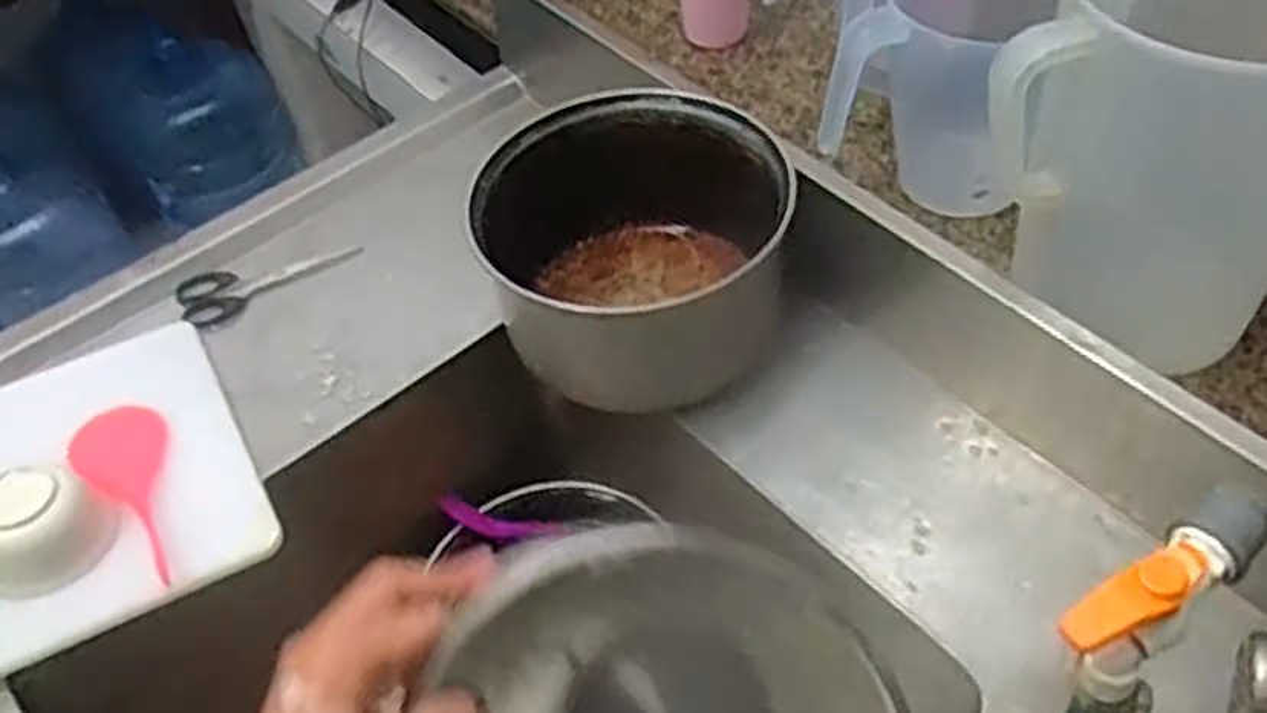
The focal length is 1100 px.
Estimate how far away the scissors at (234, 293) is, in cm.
93.9
